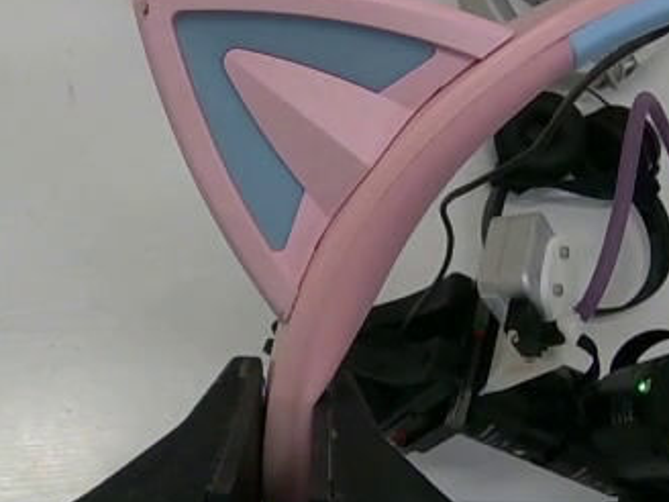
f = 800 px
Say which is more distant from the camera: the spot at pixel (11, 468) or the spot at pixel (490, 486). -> spot at pixel (490, 486)
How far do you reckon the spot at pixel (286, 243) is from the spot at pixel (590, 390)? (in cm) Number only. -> 31.1
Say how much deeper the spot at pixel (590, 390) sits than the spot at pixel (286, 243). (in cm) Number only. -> 27.3
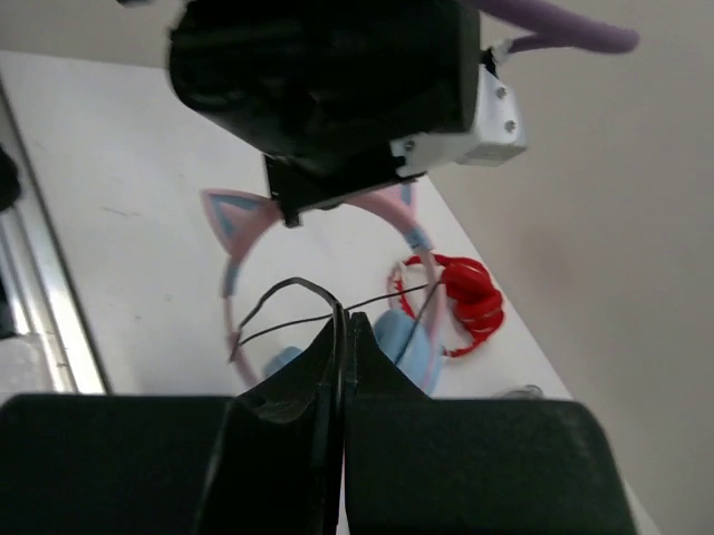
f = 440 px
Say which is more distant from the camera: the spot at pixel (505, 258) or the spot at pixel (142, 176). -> spot at pixel (505, 258)
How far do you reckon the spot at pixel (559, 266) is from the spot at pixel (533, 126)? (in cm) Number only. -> 25.4
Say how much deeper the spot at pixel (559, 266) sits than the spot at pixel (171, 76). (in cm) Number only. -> 61.3
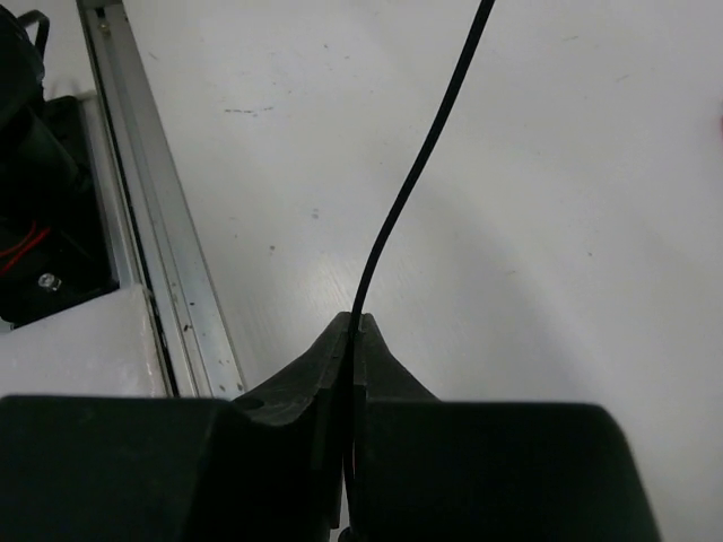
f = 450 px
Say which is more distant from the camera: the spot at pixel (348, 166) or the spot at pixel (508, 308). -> spot at pixel (348, 166)
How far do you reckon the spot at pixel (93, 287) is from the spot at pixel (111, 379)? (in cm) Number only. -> 6.7
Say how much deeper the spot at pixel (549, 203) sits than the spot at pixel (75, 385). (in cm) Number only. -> 6.3
